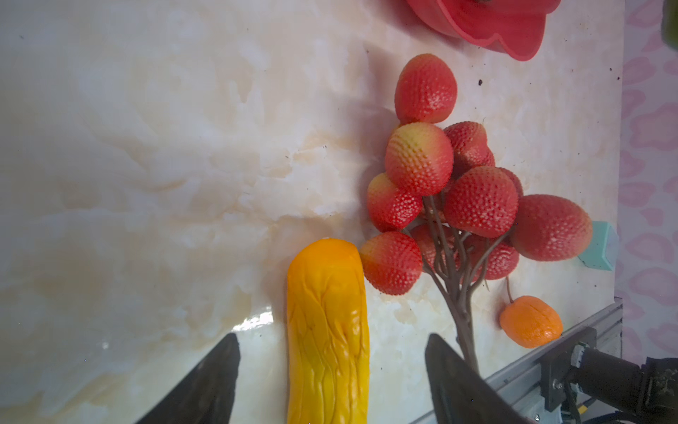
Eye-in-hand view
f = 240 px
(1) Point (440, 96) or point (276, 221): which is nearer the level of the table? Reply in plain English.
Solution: Point (276, 221) is lower.
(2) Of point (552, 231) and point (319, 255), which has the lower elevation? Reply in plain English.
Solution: It's point (319, 255).
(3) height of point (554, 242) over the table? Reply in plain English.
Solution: It's 3.5 inches up.
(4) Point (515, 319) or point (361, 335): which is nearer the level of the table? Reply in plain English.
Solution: Point (515, 319) is lower.
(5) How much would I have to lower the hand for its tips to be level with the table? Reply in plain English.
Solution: I'd estimate 2.4 inches.
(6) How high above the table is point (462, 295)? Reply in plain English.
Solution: It's 2.5 inches up.
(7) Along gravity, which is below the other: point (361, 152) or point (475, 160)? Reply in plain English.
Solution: It's point (361, 152).
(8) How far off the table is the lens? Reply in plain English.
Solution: The camera is at 5.5 inches.
